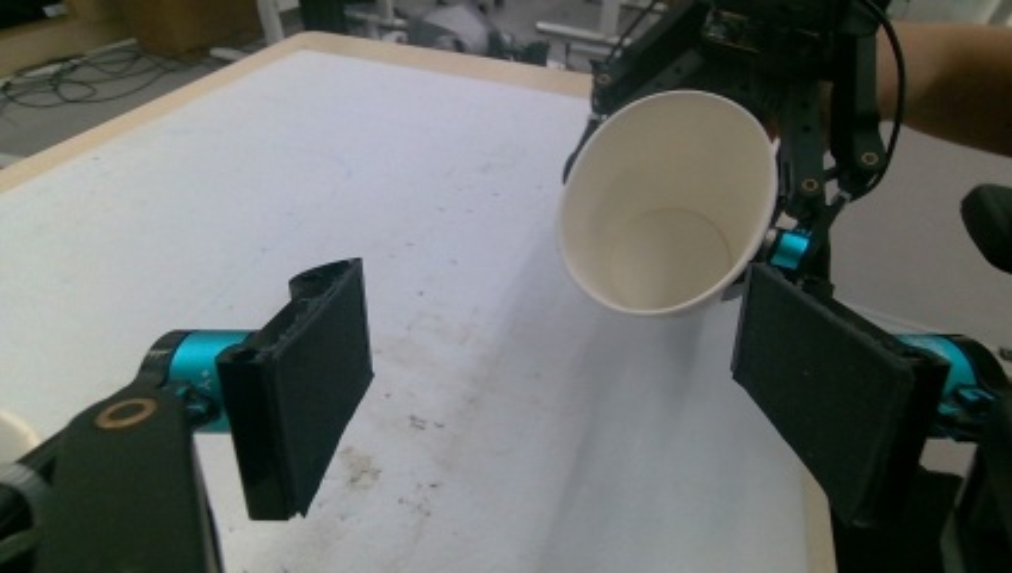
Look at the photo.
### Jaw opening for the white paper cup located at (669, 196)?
66 millimetres

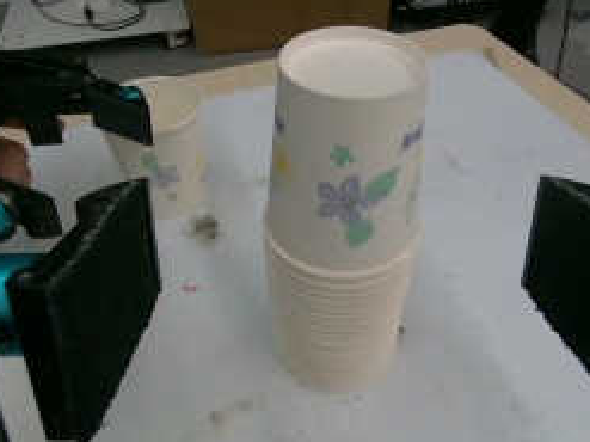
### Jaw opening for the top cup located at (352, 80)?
56 millimetres

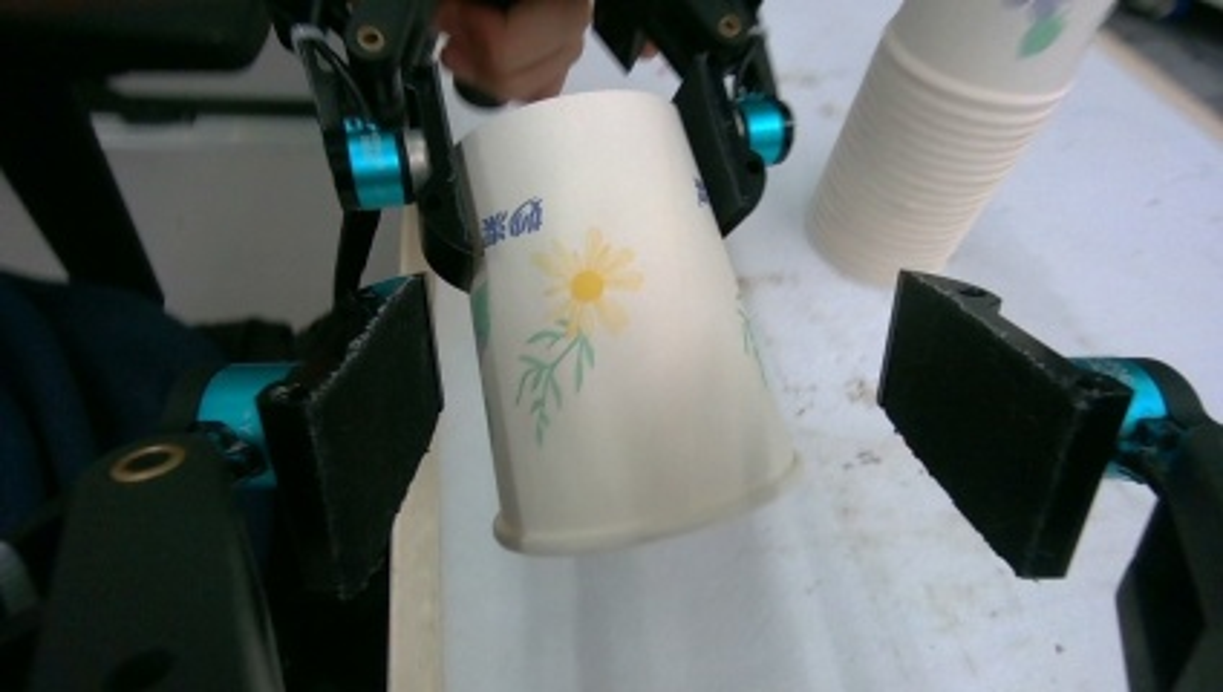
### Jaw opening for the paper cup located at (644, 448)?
52 millimetres

